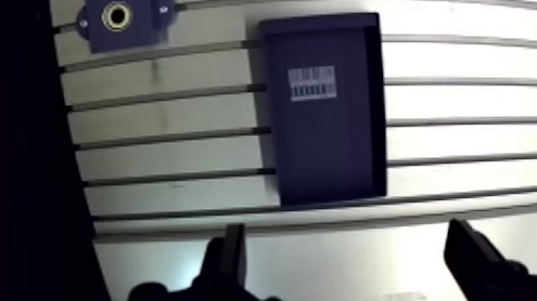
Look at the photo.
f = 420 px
> What's the span of the white barcode label at [311, 82] along its longest direction?
a. 31 mm
b. 51 mm
b
> Tell me the distance from the camera to the white barcode label at [311, 82].
a. 224 mm
b. 447 mm
b
> For the shallow dark-blue tray at [327, 139] and the blue housing at [120, 16], which is farther from the camera?
a. the shallow dark-blue tray
b. the blue housing
a
> With the gripper opened to 300 mm, will the shallow dark-blue tray at [327, 139] fit between the fingers?
a. Yes
b. No
a
> how wide the white barcode label at [311, 82] is?
a. 36 mm
b. 18 mm
a
